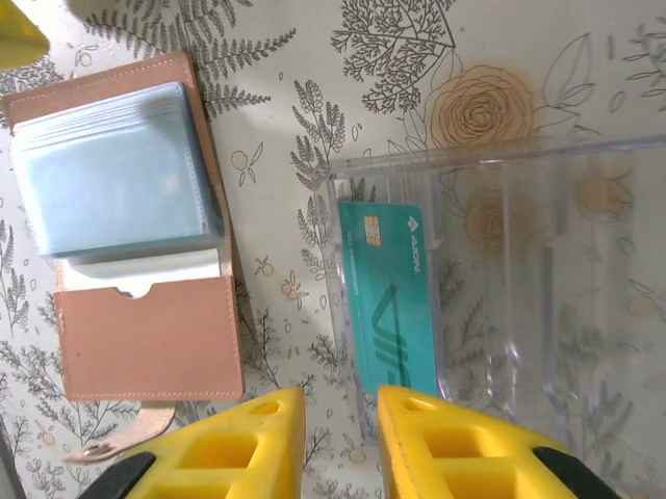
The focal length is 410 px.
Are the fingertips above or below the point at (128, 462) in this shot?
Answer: above
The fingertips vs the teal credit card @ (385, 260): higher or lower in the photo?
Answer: lower
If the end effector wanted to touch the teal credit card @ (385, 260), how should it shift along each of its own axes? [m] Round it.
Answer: 0.02 m to the right, 0.01 m up, 0.06 m forward
